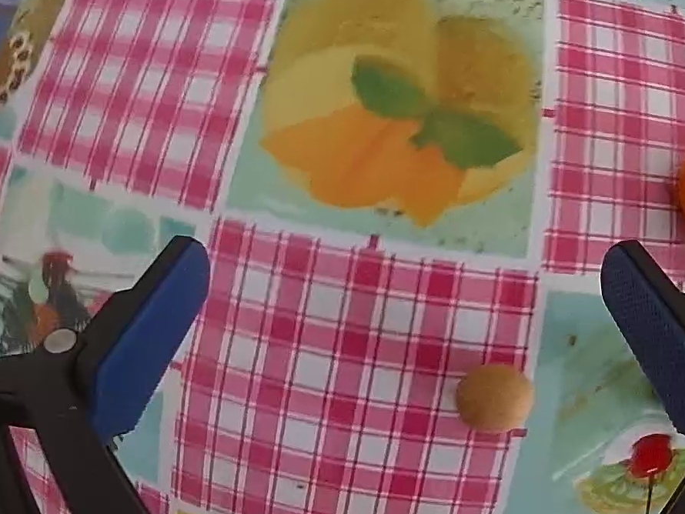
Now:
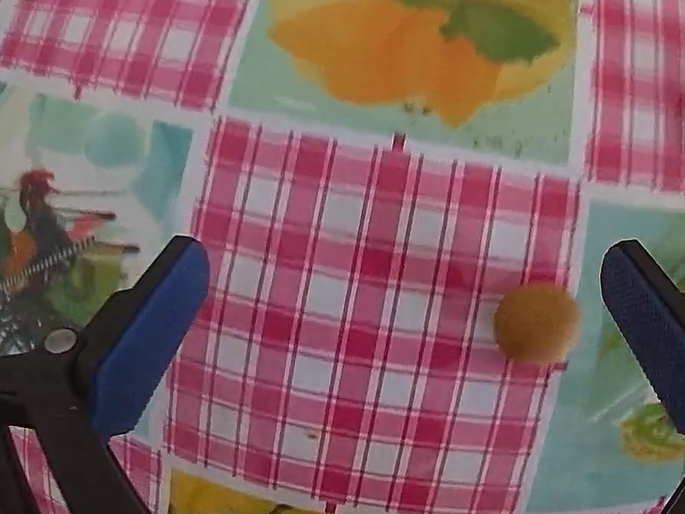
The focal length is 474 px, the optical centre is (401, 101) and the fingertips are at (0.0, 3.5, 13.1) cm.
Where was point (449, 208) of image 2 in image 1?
[418, 299]
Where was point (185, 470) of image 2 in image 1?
[189, 512]
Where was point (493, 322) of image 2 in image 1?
[457, 396]
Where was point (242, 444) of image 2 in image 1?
[239, 492]
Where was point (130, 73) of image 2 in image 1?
[139, 171]
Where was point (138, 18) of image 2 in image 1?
[144, 121]
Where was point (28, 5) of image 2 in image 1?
[44, 97]
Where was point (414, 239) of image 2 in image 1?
[387, 325]
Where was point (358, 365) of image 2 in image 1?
[339, 429]
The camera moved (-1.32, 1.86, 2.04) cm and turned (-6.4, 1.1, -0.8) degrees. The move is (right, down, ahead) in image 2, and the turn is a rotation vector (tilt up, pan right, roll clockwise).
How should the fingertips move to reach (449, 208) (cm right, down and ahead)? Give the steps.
Match in image 1: (418, 299)
Lens distortion: small
Corrected for the turn = (418, 299) rotated by (6.4, -1.1, 0.8) degrees = (406, 239)
Disparity in x = 406 - 449 = -43 px
Pixels from centre = 406 - 401 = 5 px
Depth = (focal length * move right - pixels from centre * move ahead) / disparity = (474 * (-1.32) - 5 * 2.04) / (-43) = (-625.68 - 10.2) / (-43) = -635.88 / (-43) = 14.8 cm
Right of the camera = (x - centre x) * depth / focal length = (449 - 401) * 14.8 / 474 = 1.5 cm
Down from the camera = (y - centre y) * depth / focal length = (208 - 101) * 14.8 / 474 = 3.3 cm
From the fingertips = (right, down, depth) - fingertips = (1.5, 3.3, 14.8) - (0.0, 3.5, 13.1) = (1.5, -0.2, 1.7) cm
Between the fingers? no
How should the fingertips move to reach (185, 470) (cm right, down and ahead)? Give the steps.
Match in image 1: (189, 512)
Lens distortion: too large to triangulate
Depth by eye ~ 11.6 cm
Right of the camera ~ -7.6 cm
Down from the camera ~ 13.0 cm
From the fingertips = (right, down, depth) - fingertips = (-7.6, 13.0, 11.6) - (0.0, 3.5, 13.1) = (-7.6, 9.5, -1.5) cm
Between the fingers? no
